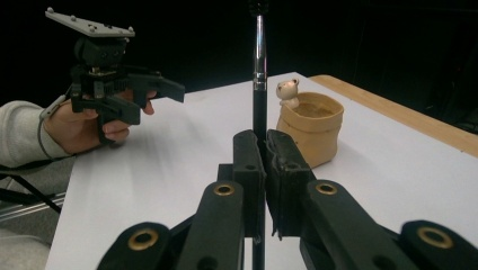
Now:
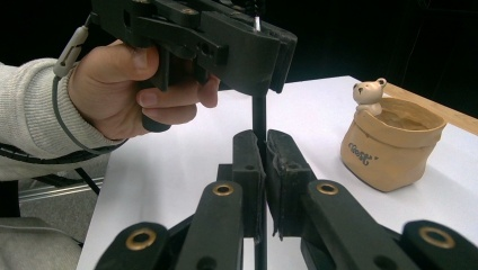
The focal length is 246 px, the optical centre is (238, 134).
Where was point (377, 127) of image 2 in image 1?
[293, 118]
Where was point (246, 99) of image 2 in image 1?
[200, 101]
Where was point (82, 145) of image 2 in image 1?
[43, 155]
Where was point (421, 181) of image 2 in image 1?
[336, 157]
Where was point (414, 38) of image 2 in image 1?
[361, 32]
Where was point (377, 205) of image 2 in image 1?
hidden
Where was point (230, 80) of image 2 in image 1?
moved
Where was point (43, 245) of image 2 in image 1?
[13, 251]
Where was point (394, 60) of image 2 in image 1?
[345, 53]
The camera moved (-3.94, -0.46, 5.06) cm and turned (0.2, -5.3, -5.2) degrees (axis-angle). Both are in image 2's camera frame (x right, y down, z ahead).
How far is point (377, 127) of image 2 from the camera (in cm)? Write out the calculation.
Same point in image 1: (293, 118)
Lens distortion: small
Without the rotation = (293, 118) rotated by (-0.2, 5.3, 5.2) degrees = (319, 125)
Shift in x = 319 - 377 = -58 px
Pixels from centre = 319 - 238 = 81 px
Depth = (focal length * move right - pixels from centre * move ahead) / shift = (246 * (-3.94) - 81 * 5.06) / (-58) = (-969.24 - 409.86) / (-58) = -1379.1 / (-58) = 23.8 cm
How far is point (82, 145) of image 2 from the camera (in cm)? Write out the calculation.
Same point in image 1: (43, 155)
Lens distortion: small
Without the rotation = (43, 155) rotated by (-0.2, 5.3, 5.2) degrees = (77, 139)
Shift in y = 139 - 145 = -6 px, too small to triangulate
Depth by eye ~ 21.1 cm
